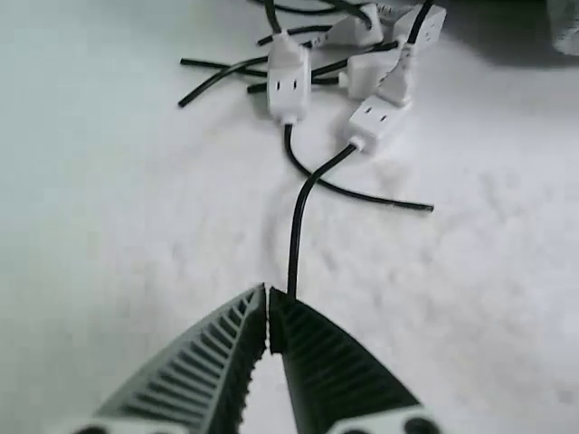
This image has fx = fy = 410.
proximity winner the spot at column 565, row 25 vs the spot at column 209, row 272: spot at column 209, row 272
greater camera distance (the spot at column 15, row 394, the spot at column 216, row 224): spot at column 216, row 224
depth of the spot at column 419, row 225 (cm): 25
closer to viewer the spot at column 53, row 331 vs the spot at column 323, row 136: spot at column 53, row 331
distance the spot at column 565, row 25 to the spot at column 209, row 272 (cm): 31
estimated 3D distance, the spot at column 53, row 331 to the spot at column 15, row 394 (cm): 3
